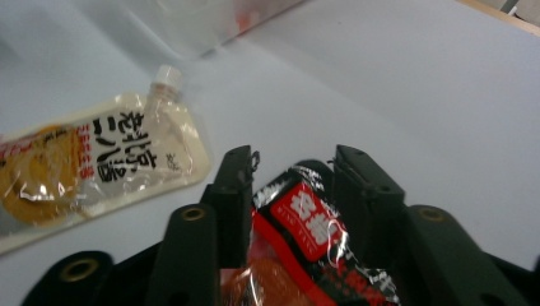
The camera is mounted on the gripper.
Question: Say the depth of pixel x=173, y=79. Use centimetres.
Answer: I'd say 21.2 cm.

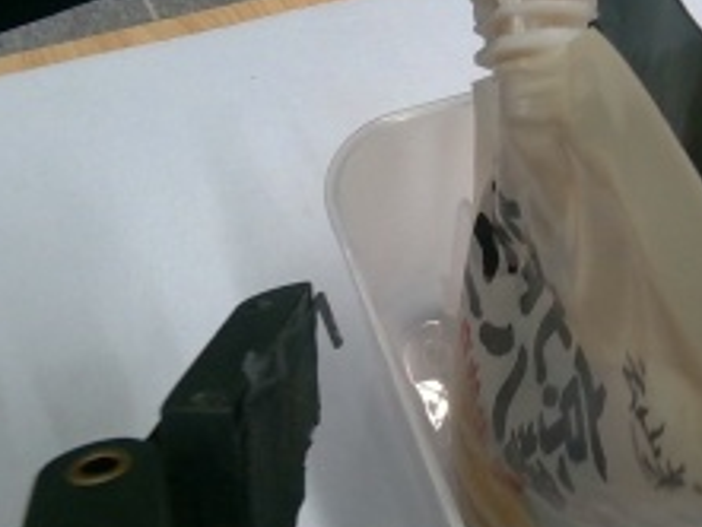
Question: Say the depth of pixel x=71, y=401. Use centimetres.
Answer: I'd say 23.8 cm.

